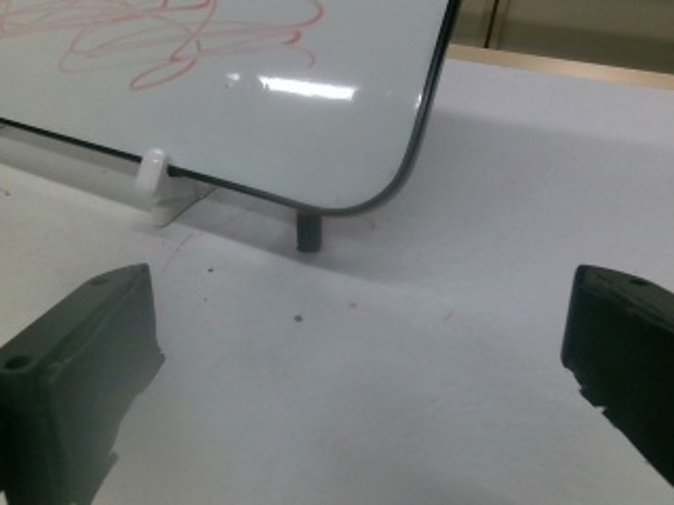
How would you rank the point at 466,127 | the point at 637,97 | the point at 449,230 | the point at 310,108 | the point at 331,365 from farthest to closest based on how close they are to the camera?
the point at 637,97, the point at 466,127, the point at 449,230, the point at 310,108, the point at 331,365

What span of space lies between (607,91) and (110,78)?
12.77 inches

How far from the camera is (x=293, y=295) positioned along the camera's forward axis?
0.596 feet

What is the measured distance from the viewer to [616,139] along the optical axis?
280 millimetres

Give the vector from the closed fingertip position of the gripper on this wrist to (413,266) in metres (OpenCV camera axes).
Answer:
(0.028, -0.001, 0.083)

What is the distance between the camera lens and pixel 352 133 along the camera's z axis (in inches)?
6.94

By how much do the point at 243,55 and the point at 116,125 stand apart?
0.234 feet

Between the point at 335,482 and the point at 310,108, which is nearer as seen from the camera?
the point at 335,482

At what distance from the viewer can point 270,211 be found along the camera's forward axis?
221 millimetres

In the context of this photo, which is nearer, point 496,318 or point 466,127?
point 496,318

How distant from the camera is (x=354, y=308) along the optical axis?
178 mm

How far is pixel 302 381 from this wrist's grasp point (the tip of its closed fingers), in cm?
5.7

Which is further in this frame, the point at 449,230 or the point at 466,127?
the point at 466,127

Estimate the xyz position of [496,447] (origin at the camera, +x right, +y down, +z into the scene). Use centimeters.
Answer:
(4.7, 5.8, 13.9)

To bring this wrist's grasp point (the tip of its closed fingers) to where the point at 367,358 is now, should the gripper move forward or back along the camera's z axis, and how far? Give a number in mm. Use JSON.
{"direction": "forward", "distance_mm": 48}

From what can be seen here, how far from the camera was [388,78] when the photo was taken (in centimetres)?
17.2

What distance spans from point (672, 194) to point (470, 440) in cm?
18.5

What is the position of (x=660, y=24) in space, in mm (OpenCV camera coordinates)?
(829, -588, 1206)

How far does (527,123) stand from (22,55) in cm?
29.3

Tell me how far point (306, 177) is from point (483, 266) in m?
0.083

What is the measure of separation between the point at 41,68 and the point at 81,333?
22.4 cm

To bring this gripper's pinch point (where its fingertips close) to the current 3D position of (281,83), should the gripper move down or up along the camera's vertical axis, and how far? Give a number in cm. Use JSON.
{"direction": "up", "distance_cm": 7.6}

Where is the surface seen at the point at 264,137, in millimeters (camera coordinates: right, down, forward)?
(-30, -47, 188)

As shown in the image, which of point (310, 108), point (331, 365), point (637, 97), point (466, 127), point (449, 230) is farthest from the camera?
point (637, 97)

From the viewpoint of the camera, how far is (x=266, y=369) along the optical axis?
0.514 ft

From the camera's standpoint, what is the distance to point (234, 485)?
12.9 centimetres

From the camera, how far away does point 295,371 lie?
15.7 cm
